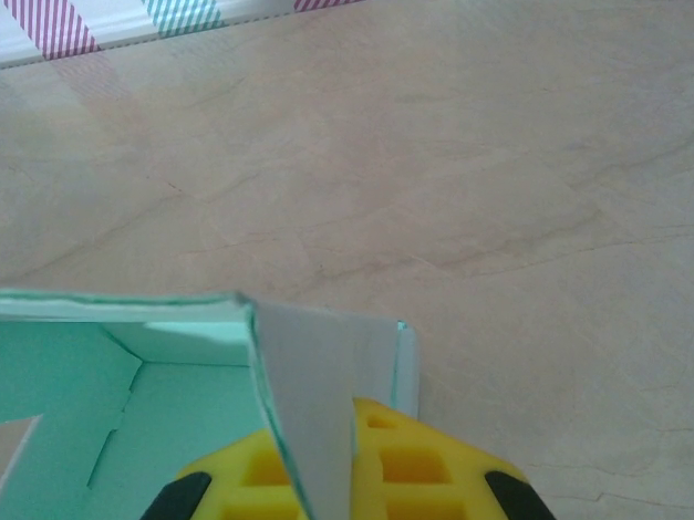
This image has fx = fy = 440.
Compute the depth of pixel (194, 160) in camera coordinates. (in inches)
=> 13.2 inches
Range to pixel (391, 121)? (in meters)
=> 0.315 meters
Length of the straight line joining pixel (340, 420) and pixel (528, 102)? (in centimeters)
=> 28.5 centimeters
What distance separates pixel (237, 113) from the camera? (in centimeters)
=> 36.5 centimeters
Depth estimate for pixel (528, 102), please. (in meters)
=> 0.296 meters
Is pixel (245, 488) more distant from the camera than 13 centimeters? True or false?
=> false
